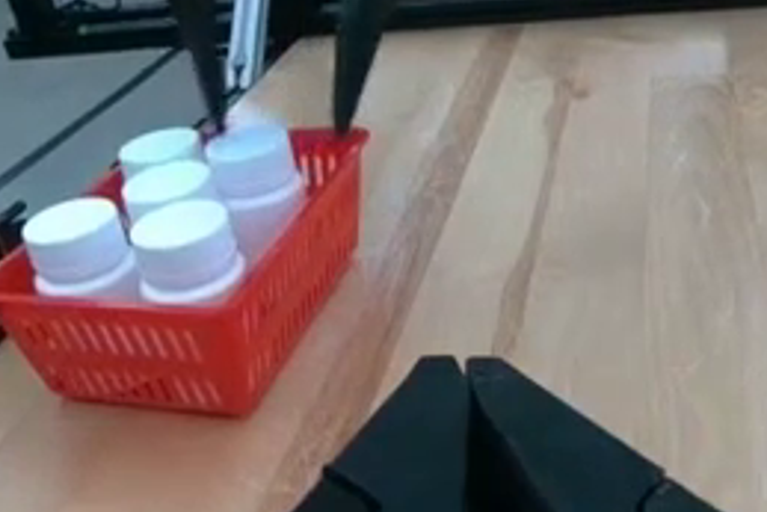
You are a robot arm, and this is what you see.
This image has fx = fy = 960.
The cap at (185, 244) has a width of 0.034 meters.
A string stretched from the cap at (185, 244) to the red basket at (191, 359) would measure 0.043 meters.
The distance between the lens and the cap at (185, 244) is 0.330 meters.
